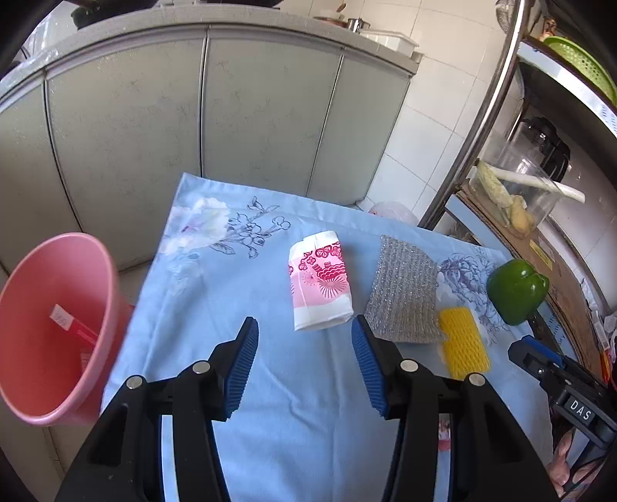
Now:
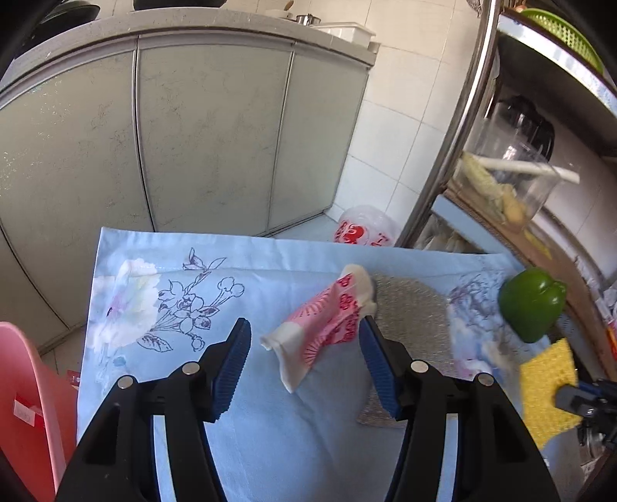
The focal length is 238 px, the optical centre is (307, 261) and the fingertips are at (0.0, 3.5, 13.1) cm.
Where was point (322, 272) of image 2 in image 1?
[345, 226]
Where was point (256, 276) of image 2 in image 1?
[299, 219]
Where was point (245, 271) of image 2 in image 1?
[292, 215]
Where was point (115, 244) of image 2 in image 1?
[194, 186]
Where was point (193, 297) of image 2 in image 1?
[254, 225]
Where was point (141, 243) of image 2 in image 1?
[215, 188]
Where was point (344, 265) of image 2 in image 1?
[361, 225]
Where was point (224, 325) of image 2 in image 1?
[274, 244]
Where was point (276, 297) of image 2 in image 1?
[311, 234]
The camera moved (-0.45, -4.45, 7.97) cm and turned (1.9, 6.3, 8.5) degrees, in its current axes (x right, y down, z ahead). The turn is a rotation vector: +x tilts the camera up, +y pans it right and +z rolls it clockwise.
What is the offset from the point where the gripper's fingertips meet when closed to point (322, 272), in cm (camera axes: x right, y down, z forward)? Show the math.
In image 1: (345, 226)
Lens distortion: small
Without the rotation = (345, 226) rotated by (-1.9, -6.3, -8.5) degrees = (314, 231)
Parallax in y = 231 - 272 = -41 px
Pixels from centre = 231 - 261 = -30 px
Depth = (focal length * move down - pixels from centre * move ahead) / parallax = (238 * (-4.45) - (-30) * 7.97) / (-41) = (-1059.1 - (-239.1)) / (-41) = -820 / (-41) = 20.0 cm
Right of the camera = (x - centre x) * depth / focal length = (322 - 307) * 20.0 / 238 = 1.3 cm
Down from the camera = (y - centre y) * depth / focal length = (272 - 261) * 20.0 / 238 = 0.9 cm
From the fingertips = (right, down, depth) - fingertips = (1.3, 0.9, 20.0) - (0.0, 3.5, 13.1) = (1.3, -2.6, 6.9) cm
Would the fingertips close on that exact spot? no
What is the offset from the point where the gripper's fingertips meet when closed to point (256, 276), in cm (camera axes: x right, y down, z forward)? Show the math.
In image 1: (299, 219)
Lens distortion: small
Without the rotation = (299, 219) rotated by (-1.9, -6.3, -8.5) degrees = (267, 230)
Parallax in y = 230 - 276 = -46 px
Pixels from centre = 230 - 261 = -31 px
Depth = (focal length * move down - pixels from centre * move ahead) / parallax = (238 * (-4.45) - (-31) * 7.97) / (-46) = (-1059.1 - (-247.07)) / (-46) = -812.03 / (-46) = 17.7 cm
Right of the camera = (x - centre x) * depth / focal length = (256 - 307) * 17.7 / 238 = -3.8 cm
Down from the camera = (y - centre y) * depth / focal length = (276 - 261) * 17.7 / 238 = 1.1 cm
From the fingertips = (right, down, depth) - fingertips = (-3.8, 1.1, 17.7) - (0.0, 3.5, 13.1) = (-3.8, -2.4, 4.6) cm
Would the fingertips close on that exact spot? no
